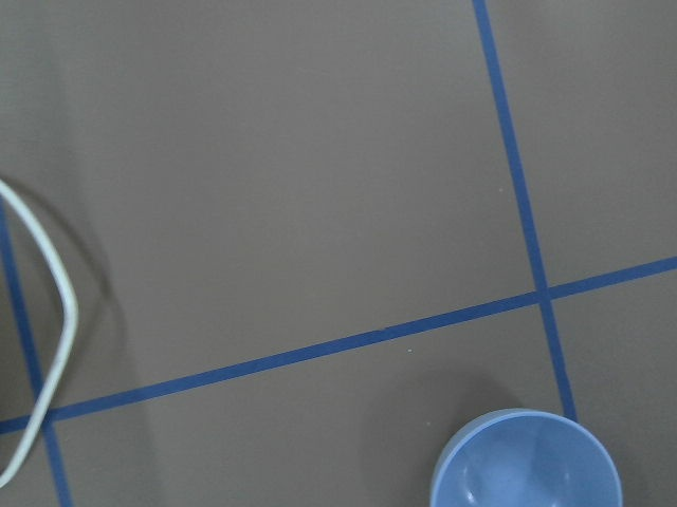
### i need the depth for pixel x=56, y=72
363 mm

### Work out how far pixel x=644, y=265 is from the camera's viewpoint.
386 mm

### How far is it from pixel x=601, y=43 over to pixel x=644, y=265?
177 mm

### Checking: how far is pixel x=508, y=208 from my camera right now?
381 mm

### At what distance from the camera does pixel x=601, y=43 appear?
381 mm

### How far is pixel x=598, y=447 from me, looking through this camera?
351 mm

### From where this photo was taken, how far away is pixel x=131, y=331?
370 mm

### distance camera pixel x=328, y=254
375 mm

